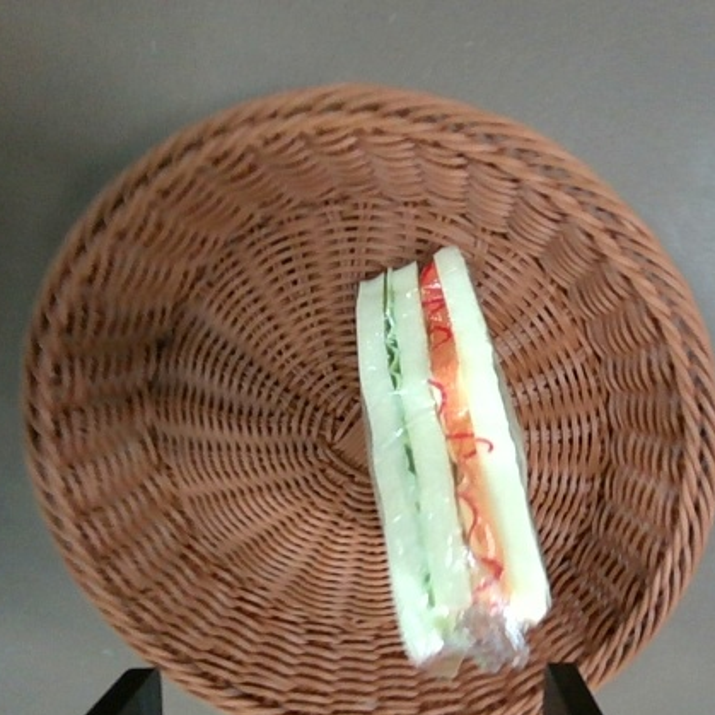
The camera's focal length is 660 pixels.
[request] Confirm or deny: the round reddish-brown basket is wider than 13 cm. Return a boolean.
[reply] True
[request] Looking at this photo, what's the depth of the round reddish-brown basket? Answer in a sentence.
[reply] The depth is 32.0 cm.
